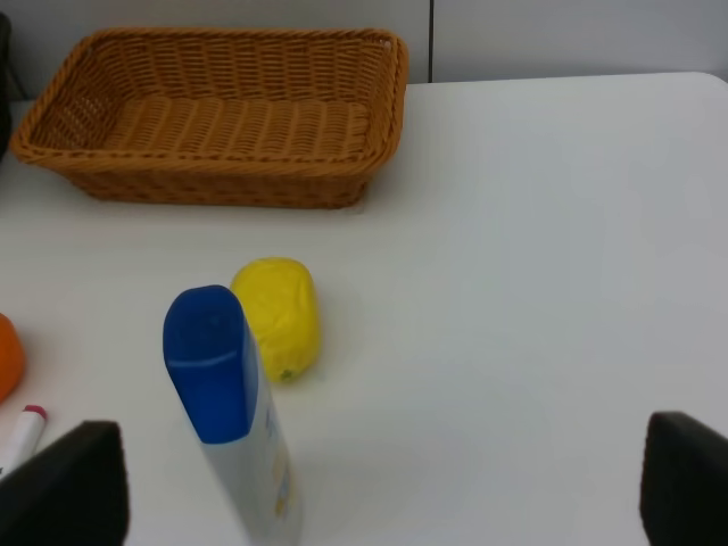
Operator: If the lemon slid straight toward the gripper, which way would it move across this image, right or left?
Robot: right
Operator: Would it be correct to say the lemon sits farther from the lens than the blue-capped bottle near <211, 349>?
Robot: yes
